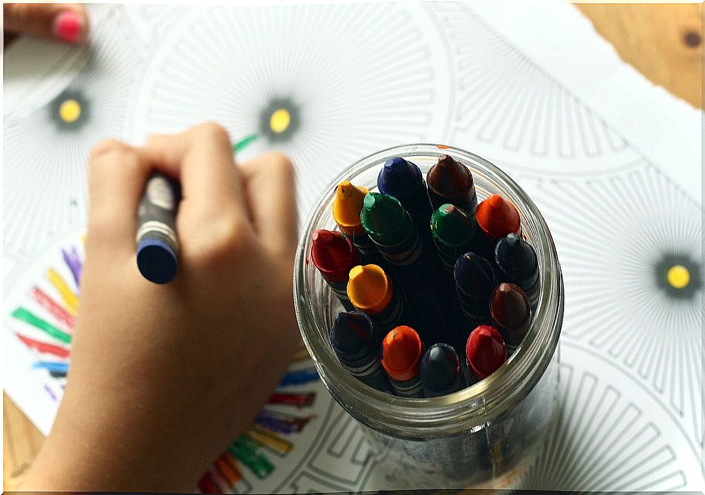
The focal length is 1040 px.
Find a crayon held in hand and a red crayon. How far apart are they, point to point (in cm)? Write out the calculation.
Crayon held in hand: at (158, 230), depth ≈ 36.6 cm
Red crayon: at (334, 261), depth ≈ 29.1 cm
Gap in the image plane ≈ 6.4 cm
Depth gap = 36.6 − 29.1 = 7.5 cm
Straight-line distance = √(gap in the image plane² + depth gap²) = √(6.4² + 7.5²) = 9.9 cm
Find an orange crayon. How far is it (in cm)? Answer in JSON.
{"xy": [403, 361], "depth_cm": 28.1}
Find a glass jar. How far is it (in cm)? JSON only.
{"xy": [466, 415], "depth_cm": 28.5}
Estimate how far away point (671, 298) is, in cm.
37.6
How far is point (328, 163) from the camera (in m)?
0.415
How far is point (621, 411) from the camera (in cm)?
36.1
